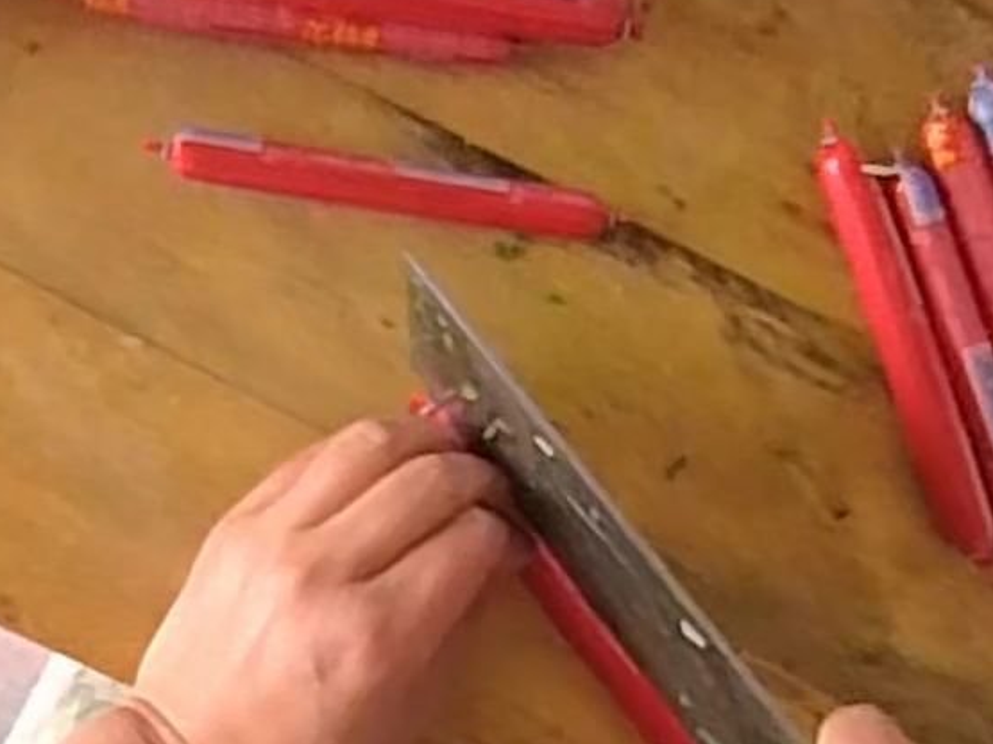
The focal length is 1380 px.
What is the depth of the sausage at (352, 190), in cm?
42.8
